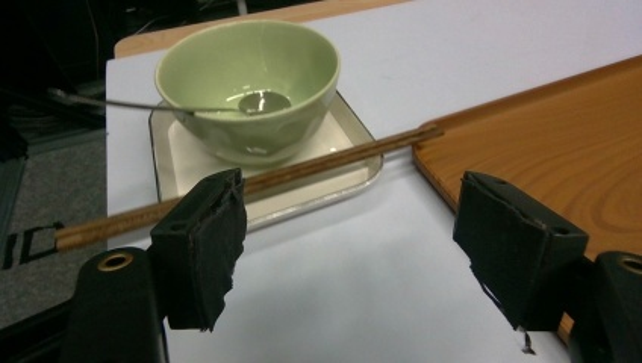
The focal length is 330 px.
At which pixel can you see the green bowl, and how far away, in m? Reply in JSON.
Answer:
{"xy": [250, 83], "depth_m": 0.275}

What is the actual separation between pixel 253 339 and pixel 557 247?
0.489 feet

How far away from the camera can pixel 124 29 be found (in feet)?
5.36

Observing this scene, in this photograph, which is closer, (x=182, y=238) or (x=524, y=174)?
(x=182, y=238)

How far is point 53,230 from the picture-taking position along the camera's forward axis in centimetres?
93.1

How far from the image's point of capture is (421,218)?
217 millimetres

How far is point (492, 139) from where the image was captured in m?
0.26

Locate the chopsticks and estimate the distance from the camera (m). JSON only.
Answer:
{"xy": [259, 182], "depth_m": 0.208}

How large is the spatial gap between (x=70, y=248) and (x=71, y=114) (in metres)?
1.19

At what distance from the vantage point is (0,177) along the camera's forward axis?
3.420 ft

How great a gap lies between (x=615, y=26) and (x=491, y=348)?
436mm

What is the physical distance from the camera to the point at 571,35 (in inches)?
14.79

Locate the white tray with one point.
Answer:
[355,139]

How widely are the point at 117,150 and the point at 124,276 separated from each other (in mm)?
239

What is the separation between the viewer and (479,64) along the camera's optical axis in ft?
1.11

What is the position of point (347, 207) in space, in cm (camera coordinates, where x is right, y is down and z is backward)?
(1.8, 1.8, -22.3)

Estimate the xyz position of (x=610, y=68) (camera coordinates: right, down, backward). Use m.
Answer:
(0.277, -0.108, -0.312)

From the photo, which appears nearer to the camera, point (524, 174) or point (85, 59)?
point (524, 174)

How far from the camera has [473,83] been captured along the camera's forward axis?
31.5cm

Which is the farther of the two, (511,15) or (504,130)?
(511,15)
